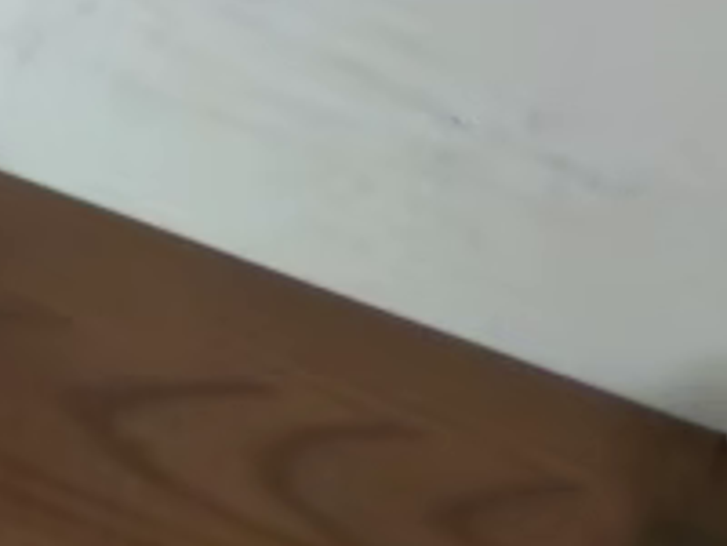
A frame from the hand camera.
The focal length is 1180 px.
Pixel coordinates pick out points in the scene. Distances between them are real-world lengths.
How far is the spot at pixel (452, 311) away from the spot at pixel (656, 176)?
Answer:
13.9 centimeters.
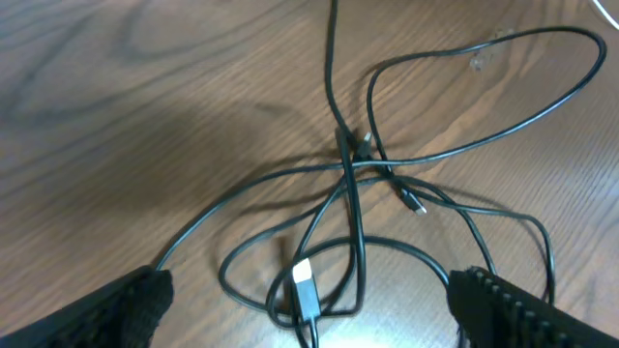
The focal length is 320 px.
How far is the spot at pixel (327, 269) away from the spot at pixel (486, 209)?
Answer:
15.9 centimeters.
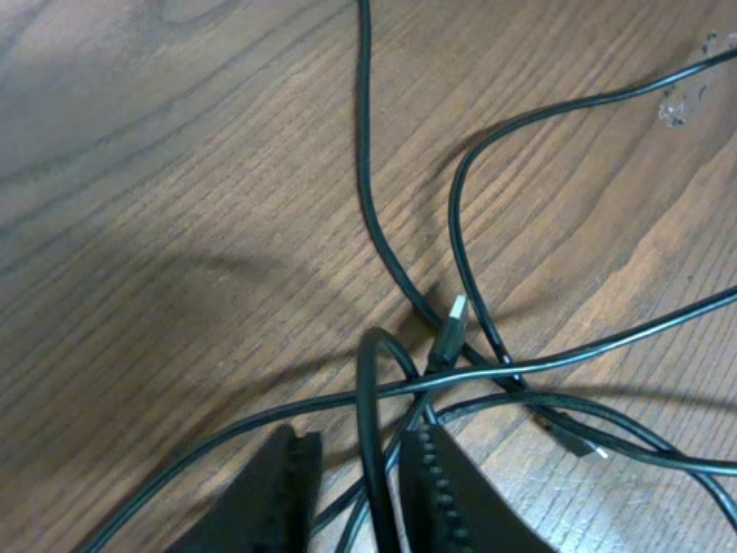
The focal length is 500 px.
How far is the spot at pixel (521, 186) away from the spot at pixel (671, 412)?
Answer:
11.4 centimeters.
